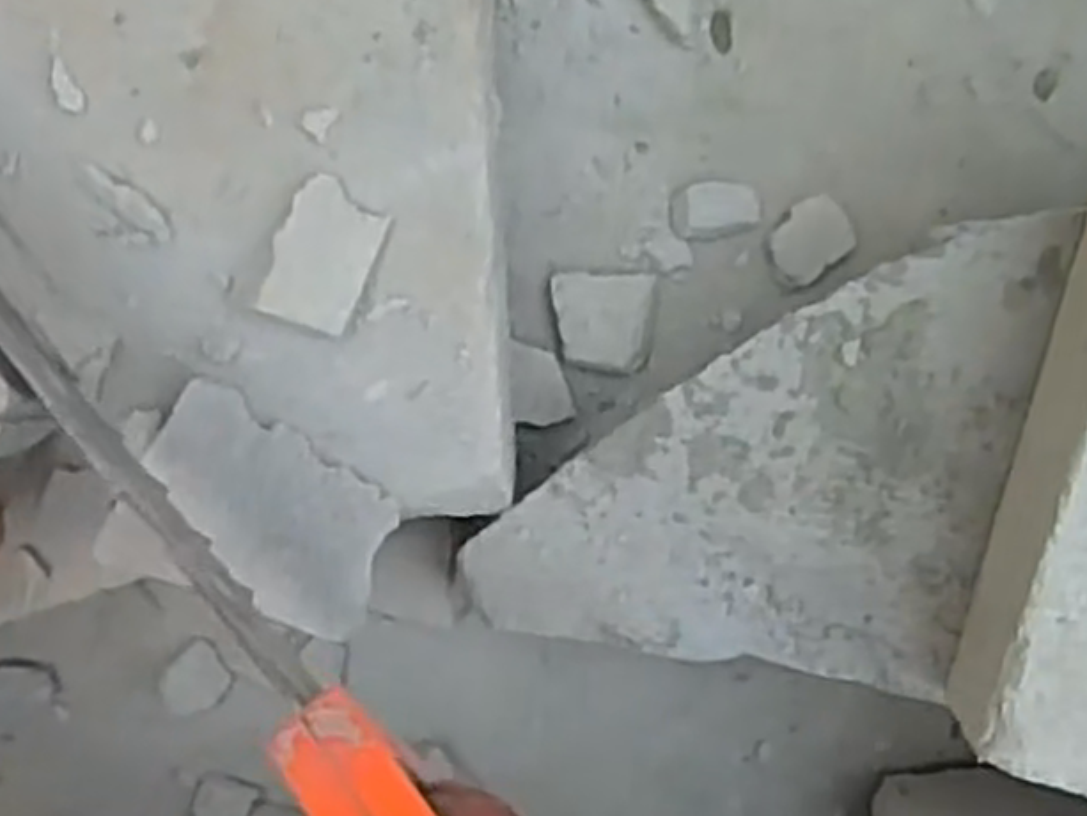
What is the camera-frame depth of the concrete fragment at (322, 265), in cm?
40.4
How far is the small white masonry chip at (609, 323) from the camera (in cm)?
49.6
